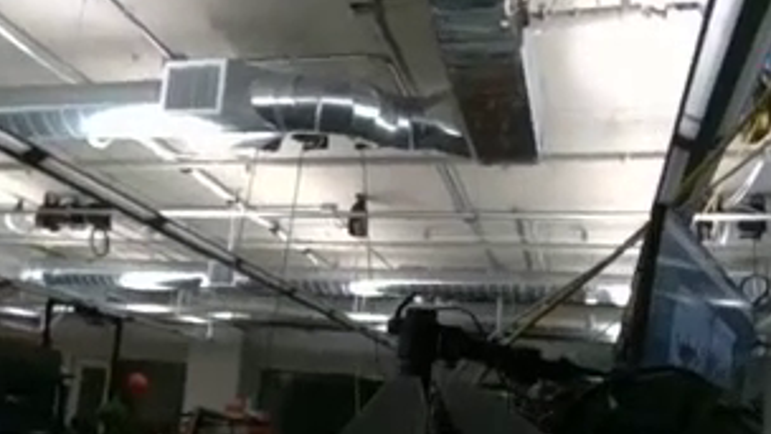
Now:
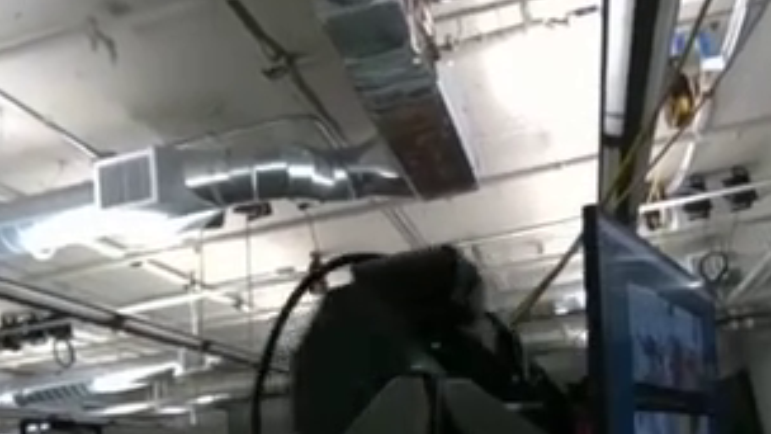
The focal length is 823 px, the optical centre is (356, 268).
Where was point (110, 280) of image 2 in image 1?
[157, 181]
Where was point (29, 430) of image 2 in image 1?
[54, 309]
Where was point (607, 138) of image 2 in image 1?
[679, 139]
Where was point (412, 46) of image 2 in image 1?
[503, 8]
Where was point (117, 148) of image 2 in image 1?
[191, 53]
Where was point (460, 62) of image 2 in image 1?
[548, 33]
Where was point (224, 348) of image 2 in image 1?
[254, 270]
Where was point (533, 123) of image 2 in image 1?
[607, 109]
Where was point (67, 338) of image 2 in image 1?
[105, 229]
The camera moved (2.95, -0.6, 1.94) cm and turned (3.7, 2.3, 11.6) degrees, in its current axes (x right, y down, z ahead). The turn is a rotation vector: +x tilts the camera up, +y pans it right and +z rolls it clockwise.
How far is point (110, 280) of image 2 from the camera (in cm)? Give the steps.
In image 1: (157, 181)
Lens distortion: small
Without the rotation = (157, 181) rotated by (-3.7, -2.3, -11.6) degrees = (114, 279)
Disparity in x = 114 - 110 = 4 px, too small to triangulate
Estimated depth ≈ 498.2 cm
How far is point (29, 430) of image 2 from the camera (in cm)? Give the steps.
In image 1: (54, 309)
Lens distortion: small
Without the rotation = (54, 309) rotated by (-3.7, -2.3, -11.6) degrees = (34, 428)
Disparity in x = 34 - 29 = 5 px, too small to triangulate
Estimated depth ≈ 495.2 cm
